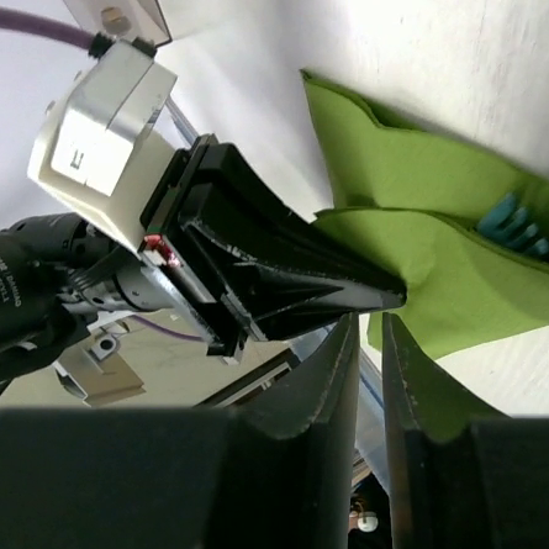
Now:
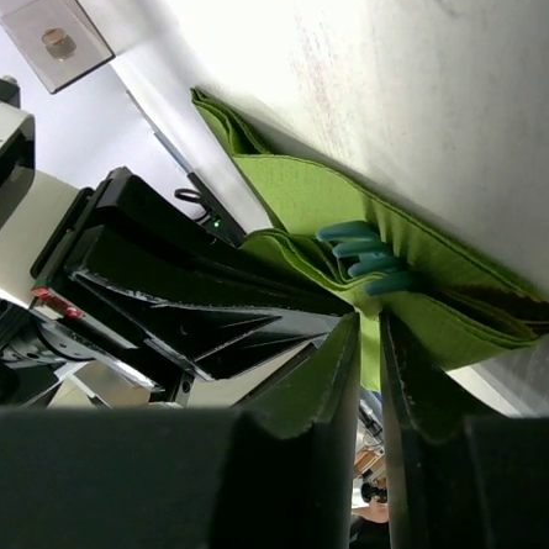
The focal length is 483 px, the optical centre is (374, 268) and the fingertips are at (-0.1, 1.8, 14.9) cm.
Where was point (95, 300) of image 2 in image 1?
[195, 251]
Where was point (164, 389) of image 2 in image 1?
[223, 344]
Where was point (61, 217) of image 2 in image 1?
[162, 173]
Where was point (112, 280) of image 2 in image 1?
[218, 234]
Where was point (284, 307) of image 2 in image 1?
[350, 279]
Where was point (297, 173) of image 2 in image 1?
[441, 153]
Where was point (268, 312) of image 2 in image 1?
[333, 282]
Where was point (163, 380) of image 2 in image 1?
[224, 335]
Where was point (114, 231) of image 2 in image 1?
[219, 190]
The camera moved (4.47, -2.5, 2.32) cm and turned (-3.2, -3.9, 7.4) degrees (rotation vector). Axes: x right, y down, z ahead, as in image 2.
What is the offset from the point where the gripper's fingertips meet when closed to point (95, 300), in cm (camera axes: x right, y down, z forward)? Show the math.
Match in image 1: (195, 251)
Lens distortion: small
Corrected for the turn = (195, 251) rotated by (3.2, 3.9, -7.4) degrees = (229, 245)
Parallax in x = 229 - 95 = 134 px
Pixels from centre = 229 - 374 = -145 px
Depth = (focal length * move right - pixels from centre * move ahead) / parallax = (483 * 4.47 - (-145) * 2.32) / 134 = (2159.01 - (-336.4)) / 134 = 2495.41 / 134 = 18.6 cm
Right of the camera = (x - centre x) * depth / focal length = (95 - 374) * 18.6 / 483 = -10.7 cm
Down from the camera = (y - centre y) * depth / focal length = (300 - 268) * 18.6 / 483 = 1.2 cm
Offset = (right, down, depth) - fingertips = (-10.7, 1.2, 18.6) - (-0.1, 1.8, 14.9) = (-10.6, -0.6, 3.7) cm
Would the fingertips close on that exact spot? no
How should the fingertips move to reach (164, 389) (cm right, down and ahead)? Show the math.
Match in image 1: (223, 344)
Lens distortion: small
Corrected for the turn = (223, 344) rotated by (3.2, 3.9, -7.4) degrees = (268, 332)
Parallax in x = 268 - 164 = 104 px
Pixels from centre = 268 - 374 = -106 px
Depth = (focal length * move right - pixels from centre * move ahead) / parallax = (483 * 4.47 - (-106) * 2.32) / 104 = (2159.01 - (-245.92)) / 104 = 2404.93 / 104 = 23.1 cm
Right of the camera = (x - centre x) * depth / focal length = (164 - 374) * 23.1 / 483 = -10.0 cm
Down from the camera = (y - centre y) * depth / focal length = (389 - 268) * 23.1 / 483 = 5.8 cm
Offset = (right, down, depth) - fingertips = (-10.0, 5.8, 23.1) - (-0.1, 1.8, 14.9) = (-9.9, 4.0, 8.2) cm
Would the fingertips close on that exact spot? no
